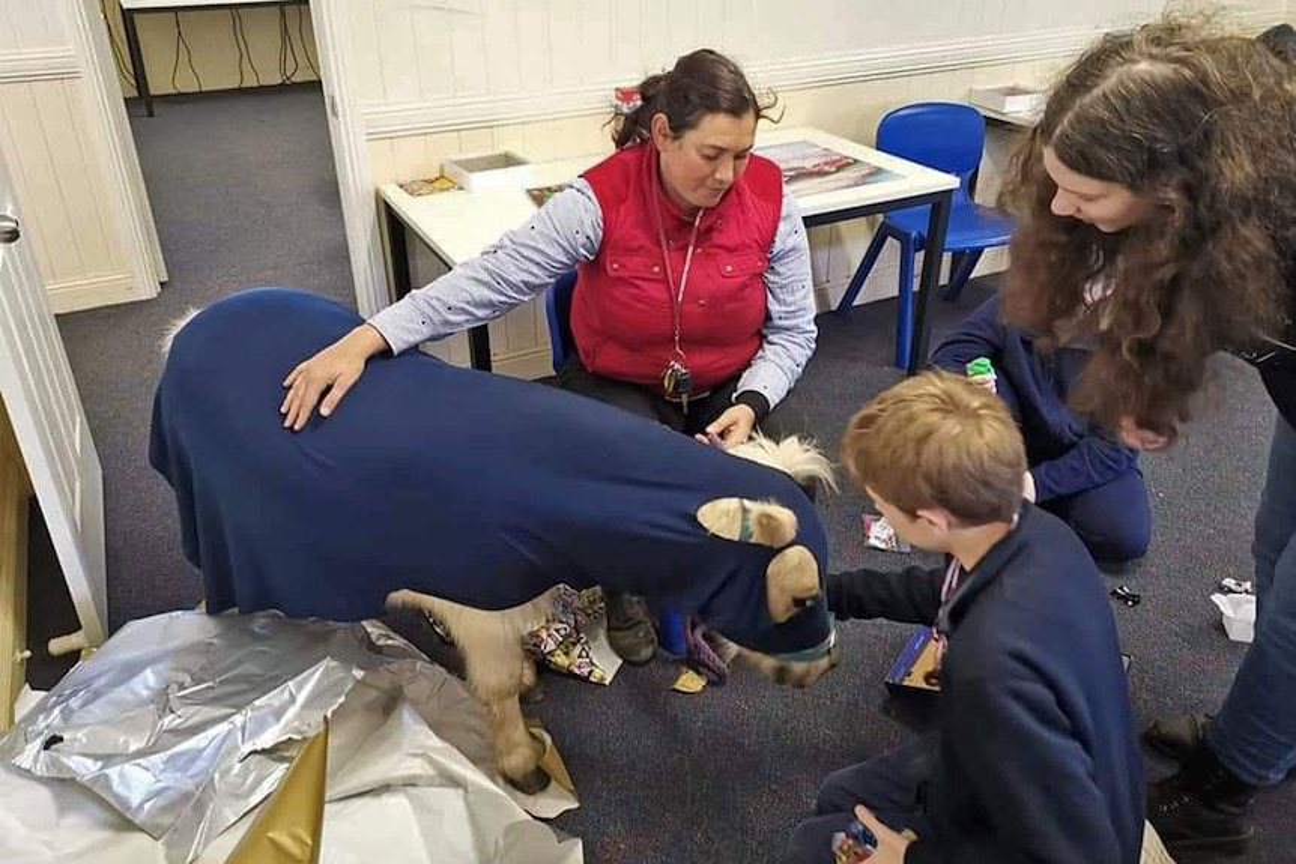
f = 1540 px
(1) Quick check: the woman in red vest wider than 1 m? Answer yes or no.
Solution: No.
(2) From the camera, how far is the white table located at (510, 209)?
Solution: 2.97 m.
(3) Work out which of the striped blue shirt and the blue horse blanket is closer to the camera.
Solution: The blue horse blanket.
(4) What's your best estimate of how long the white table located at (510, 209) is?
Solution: 1.10 m.
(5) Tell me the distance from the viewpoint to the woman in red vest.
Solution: 2.48 m.
